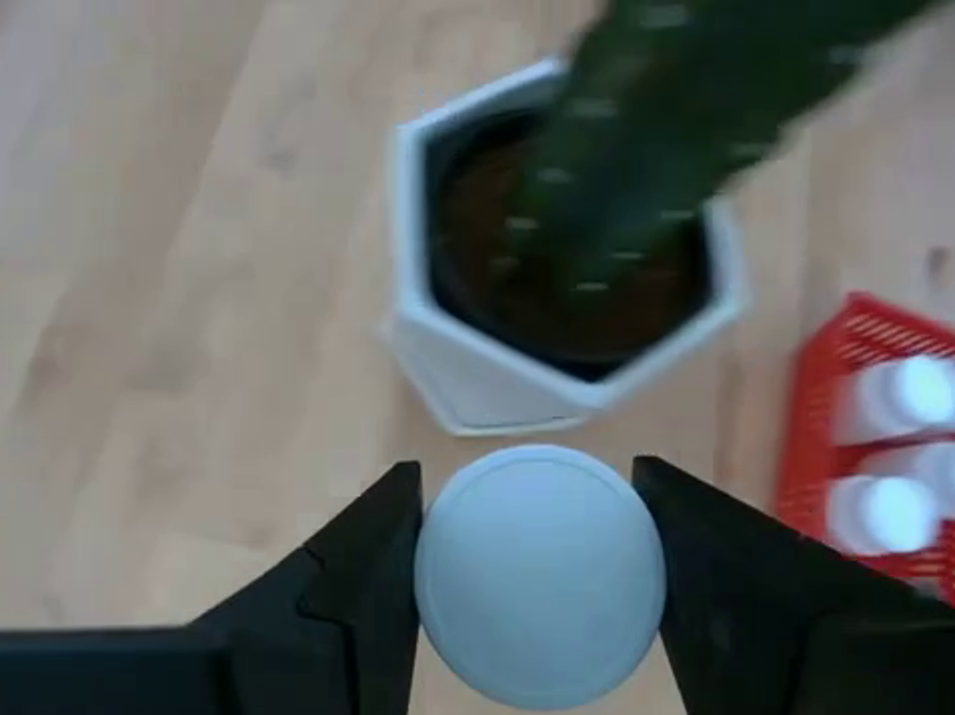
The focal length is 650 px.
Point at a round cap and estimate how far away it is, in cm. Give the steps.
Pixel: (899, 503)
Endpoints: (861, 514), (937, 514)
Size in the image = 937 - 861 = 76 px
Actual size ≈ 3.7 cm
Depth = focal length × actual size / size in the image = 650 × 3.7 / 76 = 31.6 cm
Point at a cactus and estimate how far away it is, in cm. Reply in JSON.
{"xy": [699, 71], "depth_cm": 14.1}
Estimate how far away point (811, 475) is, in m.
0.356
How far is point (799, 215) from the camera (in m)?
0.434
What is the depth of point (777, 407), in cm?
39.3
